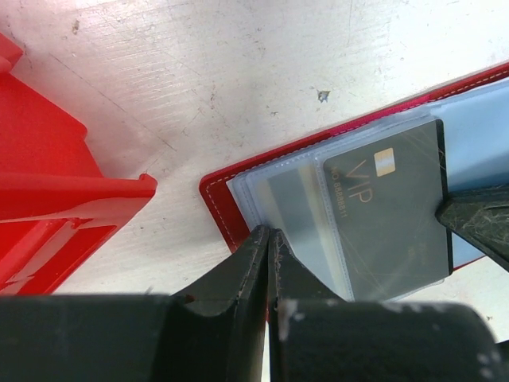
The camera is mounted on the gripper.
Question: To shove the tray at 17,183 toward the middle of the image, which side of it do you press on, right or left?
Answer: left

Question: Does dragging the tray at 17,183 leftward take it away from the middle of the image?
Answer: yes

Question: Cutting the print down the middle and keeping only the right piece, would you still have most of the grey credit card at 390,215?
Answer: yes

